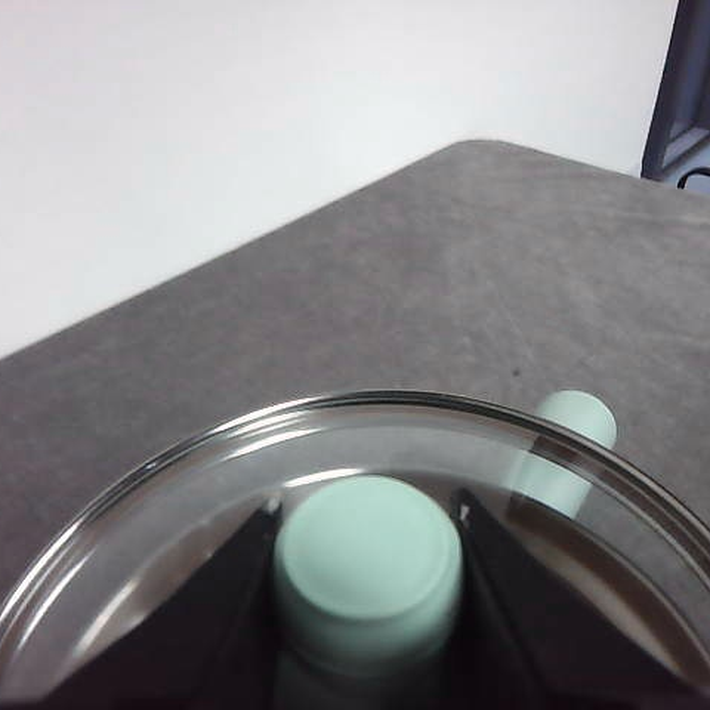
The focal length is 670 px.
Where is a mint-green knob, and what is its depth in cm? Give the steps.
Location: (367, 553)
Endpoints: (367, 477), (367, 675)
Span in pixels = 675 − 477 = 198 px
Physical span ≈ 2.9 cm
Depth = focal length × physical span / span in pixels = 670 × 2.9 / 198 = 9.8 cm
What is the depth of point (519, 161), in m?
0.752
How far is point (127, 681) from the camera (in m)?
0.070
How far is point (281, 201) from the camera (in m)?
0.626
